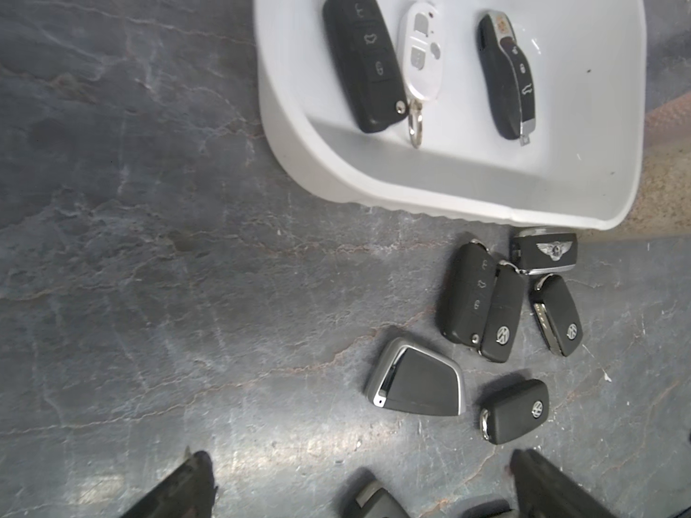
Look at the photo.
Q1. how much further does the gripper need to advance to be level with the black car key at (361, 43)
A1. ~5.3 inches

Q2. What left/right and up/down correction puts the black car key at (361, 43) dead ahead of the jaws?
A2. Left: 0.0 inches, up: 4.7 inches

